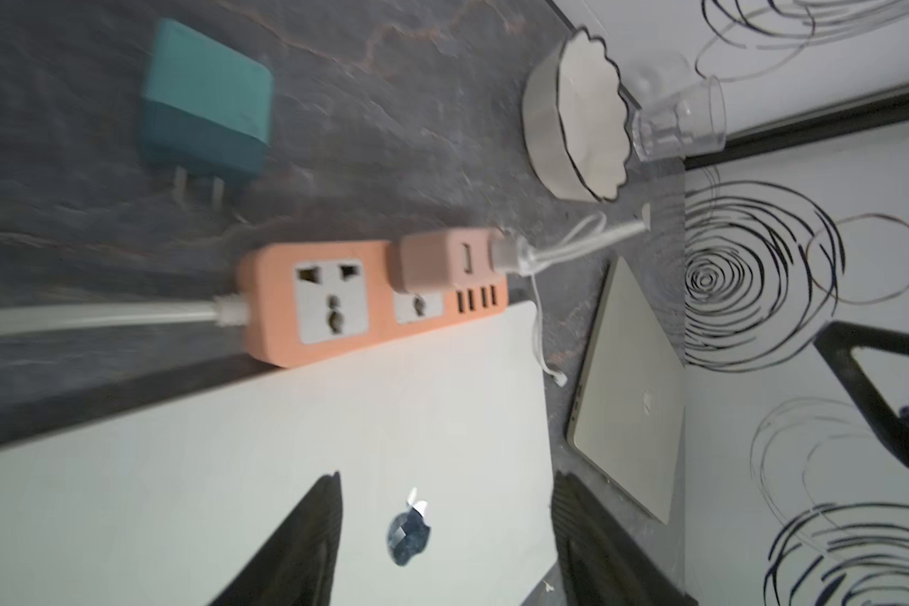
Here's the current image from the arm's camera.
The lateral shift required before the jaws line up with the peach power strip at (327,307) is 5.3 centimeters to the left.
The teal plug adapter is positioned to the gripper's left.
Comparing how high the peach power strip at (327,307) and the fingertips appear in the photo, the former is higher.
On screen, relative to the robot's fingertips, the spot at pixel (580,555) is lower.
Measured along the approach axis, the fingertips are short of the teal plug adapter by 9.4 centimeters.
